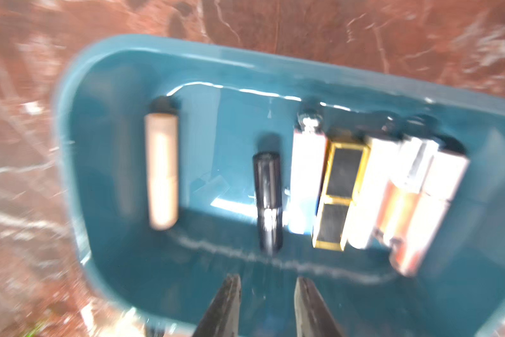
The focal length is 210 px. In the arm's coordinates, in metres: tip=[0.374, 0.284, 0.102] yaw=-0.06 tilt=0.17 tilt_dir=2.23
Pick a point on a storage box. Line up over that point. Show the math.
Storage box: pixel (218, 130)
Spot straight below the gripper: (279, 204)
Error right in the picture ≈ -0.048 m
Error up in the picture ≈ 0.047 m
Picture right, in the arm's axes = (cos(yaw), sin(yaw)) = (cos(-0.06), sin(-0.06)) = (0.998, -0.060)
Picture up, in the arm's axes = (-sin(yaw), cos(yaw)) = (0.060, 0.998)
Move = error right × picture right + error up × picture up = -0.048 × (0.998, -0.060) + 0.047 × (0.060, 0.998) = (-0.045, 0.050) m
Goal = tip + move = (0.374, 0.284) + (-0.045, 0.050) = (0.329, 0.334) m
Distance to move = √((-0.045)² + 0.050²) = 0.067 m
Lined up before moving (within 0.02 m)? 0.067 ≥ 0.02, so no
